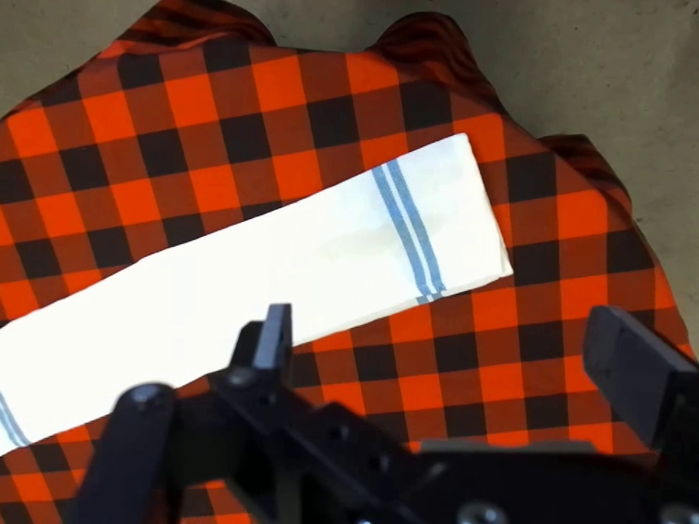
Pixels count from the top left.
Determine the distance from the point at column 36, row 249 to the point at column 461, row 371. Use meters.
Answer: 0.459
What's the camera's distance to the point at column 642, row 145 in meters?
Answer: 1.110
i need the depth for the point at column 461, row 371
Use meters.
Answer: 0.546
closer to camera: the point at column 612, row 151 or the point at column 36, row 249?
Answer: point at column 36, row 249
Report the point-to-point distance between the point at column 642, row 274 and the point at column 612, row 151. Use meters.
Answer: 0.720
